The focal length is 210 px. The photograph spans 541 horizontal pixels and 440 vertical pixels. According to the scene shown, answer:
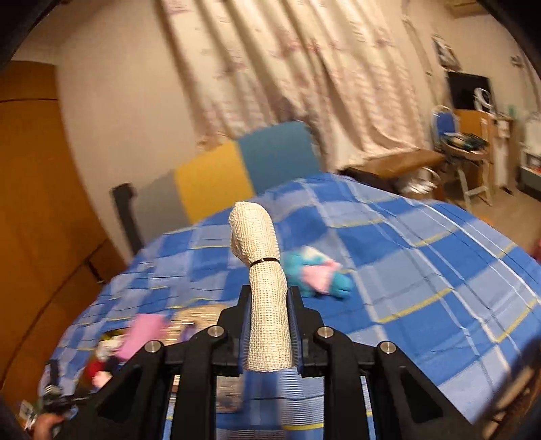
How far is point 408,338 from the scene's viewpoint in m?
0.252

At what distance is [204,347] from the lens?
2.58 inches

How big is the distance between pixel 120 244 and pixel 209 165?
110.7 cm

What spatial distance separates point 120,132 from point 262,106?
100.8 centimetres

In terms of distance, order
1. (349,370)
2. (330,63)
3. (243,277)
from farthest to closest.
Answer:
(330,63), (243,277), (349,370)

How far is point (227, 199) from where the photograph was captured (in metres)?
1.056

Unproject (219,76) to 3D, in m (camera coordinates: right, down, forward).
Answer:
(-0.292, -0.928, 0.925)

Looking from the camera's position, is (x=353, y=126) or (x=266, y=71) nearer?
(x=266, y=71)

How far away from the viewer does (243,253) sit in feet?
0.425

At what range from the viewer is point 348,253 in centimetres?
49.7

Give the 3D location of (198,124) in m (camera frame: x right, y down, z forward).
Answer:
(-0.433, -0.687, 1.098)

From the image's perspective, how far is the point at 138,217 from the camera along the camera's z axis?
110.8 centimetres

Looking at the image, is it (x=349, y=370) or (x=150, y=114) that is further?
(x=150, y=114)

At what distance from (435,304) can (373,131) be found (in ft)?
3.772

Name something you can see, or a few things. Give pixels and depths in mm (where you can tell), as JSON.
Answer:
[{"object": "rolled cream mesh cloth", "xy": [264, 271]}, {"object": "blue checked sheet", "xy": [406, 271], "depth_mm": 370}]

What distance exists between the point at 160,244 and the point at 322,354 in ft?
3.135

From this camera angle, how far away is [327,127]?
3.393 ft

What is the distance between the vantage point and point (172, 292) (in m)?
0.600
